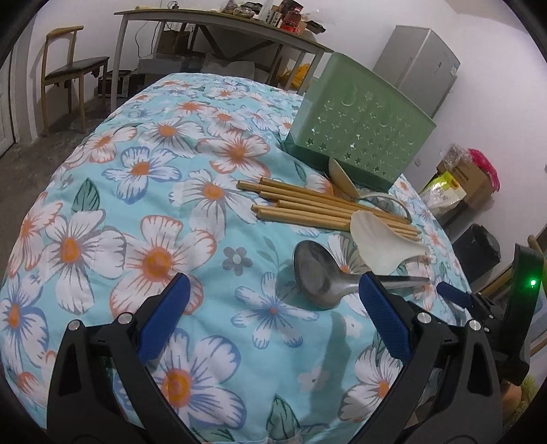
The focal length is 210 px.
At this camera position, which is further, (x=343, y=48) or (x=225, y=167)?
(x=343, y=48)

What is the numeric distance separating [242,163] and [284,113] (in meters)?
0.203

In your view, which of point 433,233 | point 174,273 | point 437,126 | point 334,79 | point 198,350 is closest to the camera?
point 198,350

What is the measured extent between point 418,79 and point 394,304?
7.399 ft

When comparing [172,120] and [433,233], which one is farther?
[433,233]

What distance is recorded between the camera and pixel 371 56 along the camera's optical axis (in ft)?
5.447

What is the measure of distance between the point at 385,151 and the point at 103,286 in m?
0.317

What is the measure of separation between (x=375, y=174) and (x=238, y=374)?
0.286 metres

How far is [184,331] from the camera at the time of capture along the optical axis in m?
0.085

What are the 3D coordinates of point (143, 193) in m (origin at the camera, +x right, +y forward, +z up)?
(-0.092, 0.124, 0.017)

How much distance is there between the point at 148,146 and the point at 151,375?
6.88 inches

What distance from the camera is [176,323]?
8.6 centimetres

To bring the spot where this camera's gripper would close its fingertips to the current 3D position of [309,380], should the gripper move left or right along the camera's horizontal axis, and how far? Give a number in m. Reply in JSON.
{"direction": "right", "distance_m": 0.019}

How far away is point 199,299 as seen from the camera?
9.9 centimetres

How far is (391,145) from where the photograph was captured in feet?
0.784

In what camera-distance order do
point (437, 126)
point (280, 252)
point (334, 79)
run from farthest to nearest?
point (437, 126), point (334, 79), point (280, 252)

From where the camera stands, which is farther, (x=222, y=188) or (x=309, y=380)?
(x=222, y=188)

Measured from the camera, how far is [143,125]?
6.32 inches

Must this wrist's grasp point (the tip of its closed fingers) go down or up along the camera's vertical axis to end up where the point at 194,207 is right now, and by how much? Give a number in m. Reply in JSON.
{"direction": "up", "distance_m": 0.041}

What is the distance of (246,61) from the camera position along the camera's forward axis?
1.233 m

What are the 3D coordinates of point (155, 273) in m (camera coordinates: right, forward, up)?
(-0.065, 0.097, -0.030)

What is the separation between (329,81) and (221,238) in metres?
0.185

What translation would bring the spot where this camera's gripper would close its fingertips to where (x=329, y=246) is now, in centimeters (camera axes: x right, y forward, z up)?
(4.3, 3.2, 1.2)

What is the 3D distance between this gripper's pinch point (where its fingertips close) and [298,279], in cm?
1.9

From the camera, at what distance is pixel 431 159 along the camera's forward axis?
1.728m

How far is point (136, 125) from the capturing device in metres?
0.157

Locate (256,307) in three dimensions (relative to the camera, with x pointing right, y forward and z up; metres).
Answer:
(-0.010, 0.108, -0.050)
